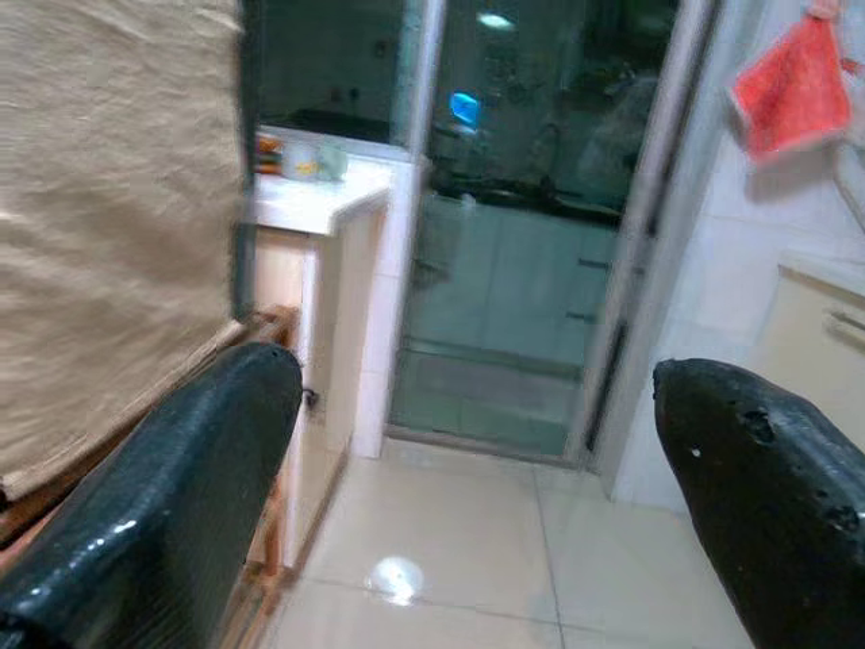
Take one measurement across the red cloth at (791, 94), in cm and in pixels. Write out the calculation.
Physical span ~ 20.8 cm
Opposite edges: (778, 44), (806, 147)
Span in the image = sqrt((806 - 778)**2 + (147 - 44)**2) = 107 px
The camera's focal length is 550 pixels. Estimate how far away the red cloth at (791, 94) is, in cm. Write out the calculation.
Distance = focal length * physical span / span in the image = 550 * 20.8 / 107 = 106.9 cm
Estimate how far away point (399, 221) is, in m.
1.238
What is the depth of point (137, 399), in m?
0.476
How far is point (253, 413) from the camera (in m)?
0.083
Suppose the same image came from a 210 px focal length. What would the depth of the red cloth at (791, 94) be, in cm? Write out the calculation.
Distance = focal length * physical span / span in the image = 210 * 20.8 / 107 = 40.8 cm
